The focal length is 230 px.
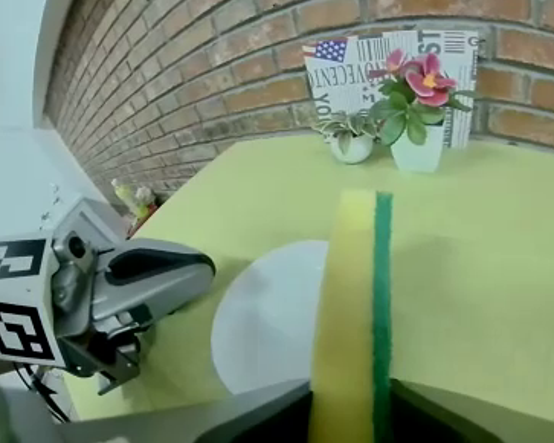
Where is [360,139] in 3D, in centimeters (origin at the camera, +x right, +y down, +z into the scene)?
(10.8, -11.6, 30.4)

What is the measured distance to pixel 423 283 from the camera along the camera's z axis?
0.157 m

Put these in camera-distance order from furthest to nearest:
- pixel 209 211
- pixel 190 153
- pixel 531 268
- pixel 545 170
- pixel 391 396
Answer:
pixel 190 153 → pixel 209 211 → pixel 545 170 → pixel 531 268 → pixel 391 396

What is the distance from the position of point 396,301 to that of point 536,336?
0.378 feet

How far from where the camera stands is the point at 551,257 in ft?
0.360

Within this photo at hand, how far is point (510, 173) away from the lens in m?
0.204

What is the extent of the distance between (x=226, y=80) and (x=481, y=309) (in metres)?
0.626

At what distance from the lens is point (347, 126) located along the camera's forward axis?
0.959 feet

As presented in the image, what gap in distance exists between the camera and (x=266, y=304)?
0.665ft

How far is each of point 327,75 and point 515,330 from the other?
0.412m

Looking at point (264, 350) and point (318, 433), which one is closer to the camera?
point (318, 433)

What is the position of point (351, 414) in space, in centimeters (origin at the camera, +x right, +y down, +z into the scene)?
(2.3, 7.3, 6.5)

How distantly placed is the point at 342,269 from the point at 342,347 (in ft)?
0.123

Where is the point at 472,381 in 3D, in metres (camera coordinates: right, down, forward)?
(0.119, 0.100, 0.088)

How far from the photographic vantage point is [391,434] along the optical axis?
56 millimetres

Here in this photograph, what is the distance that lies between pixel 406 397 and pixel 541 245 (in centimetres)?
21.4

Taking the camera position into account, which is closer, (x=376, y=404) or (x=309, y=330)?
(x=376, y=404)

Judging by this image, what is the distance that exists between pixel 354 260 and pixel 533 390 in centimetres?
15.2

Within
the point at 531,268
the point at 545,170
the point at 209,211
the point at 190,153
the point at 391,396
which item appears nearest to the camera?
the point at 391,396

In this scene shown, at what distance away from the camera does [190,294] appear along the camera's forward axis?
0.661 feet

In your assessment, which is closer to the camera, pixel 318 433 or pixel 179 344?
pixel 318 433

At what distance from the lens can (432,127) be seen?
0.711 ft

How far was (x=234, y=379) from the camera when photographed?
0.157 metres
